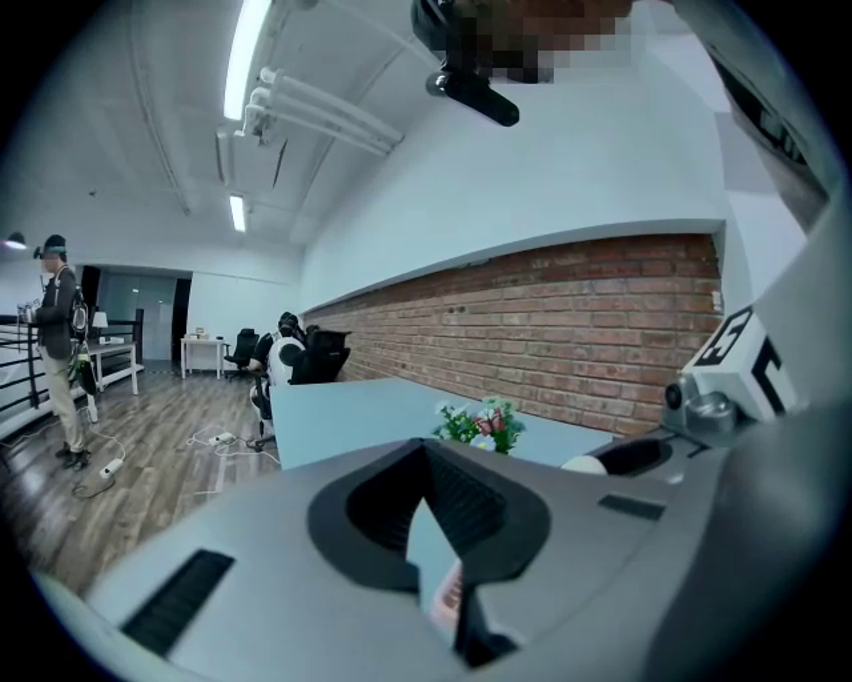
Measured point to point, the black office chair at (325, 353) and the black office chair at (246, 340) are 380.7 cm apart.
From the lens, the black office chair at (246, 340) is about 345.0 cm away.
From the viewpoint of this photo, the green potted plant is 27.1 cm away.
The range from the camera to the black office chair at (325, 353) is 128.3 cm.
